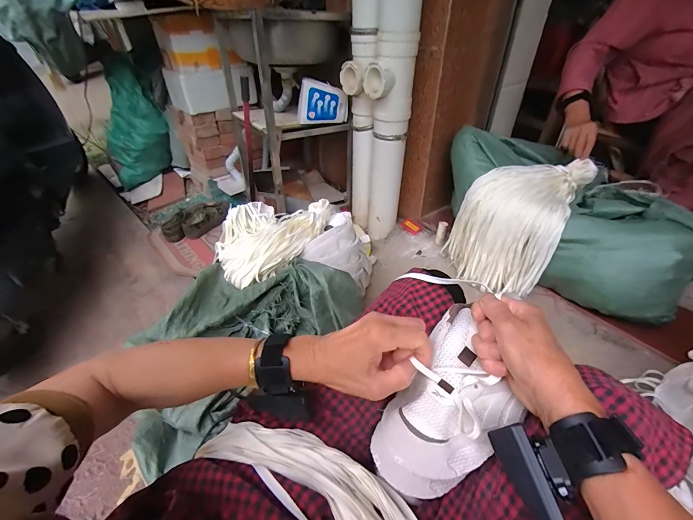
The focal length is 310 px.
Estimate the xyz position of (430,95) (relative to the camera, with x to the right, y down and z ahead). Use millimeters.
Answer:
(253, -493, 932)

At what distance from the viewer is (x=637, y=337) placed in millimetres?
739

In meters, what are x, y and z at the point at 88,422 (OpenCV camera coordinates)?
(-0.210, 0.132, 0.253)

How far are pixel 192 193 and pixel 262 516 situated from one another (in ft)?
5.246

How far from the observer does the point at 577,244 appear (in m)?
0.748

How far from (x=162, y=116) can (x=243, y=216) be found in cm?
116.4

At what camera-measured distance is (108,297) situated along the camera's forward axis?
41.43 inches

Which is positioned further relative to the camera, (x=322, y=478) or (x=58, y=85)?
(x=58, y=85)

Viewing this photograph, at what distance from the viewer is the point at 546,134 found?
1232 millimetres

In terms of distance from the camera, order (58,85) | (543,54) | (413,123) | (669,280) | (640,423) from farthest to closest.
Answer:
(58,85), (543,54), (413,123), (669,280), (640,423)

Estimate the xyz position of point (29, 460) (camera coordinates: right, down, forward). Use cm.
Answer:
(-20.8, 13.1, 20.4)

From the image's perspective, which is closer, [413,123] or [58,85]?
[413,123]

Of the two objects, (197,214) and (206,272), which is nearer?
(206,272)

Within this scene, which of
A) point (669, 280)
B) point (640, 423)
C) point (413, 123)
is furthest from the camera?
point (413, 123)

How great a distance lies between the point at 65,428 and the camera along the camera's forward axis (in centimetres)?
23.3

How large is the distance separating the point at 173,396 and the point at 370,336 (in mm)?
203

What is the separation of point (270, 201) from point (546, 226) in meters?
0.897

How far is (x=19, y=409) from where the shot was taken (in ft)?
0.737

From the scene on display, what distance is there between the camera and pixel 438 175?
1.147m

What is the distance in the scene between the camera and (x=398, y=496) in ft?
1.018

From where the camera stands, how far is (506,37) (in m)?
0.913

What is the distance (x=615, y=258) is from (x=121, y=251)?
160.5 cm

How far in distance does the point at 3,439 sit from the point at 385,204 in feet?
3.488
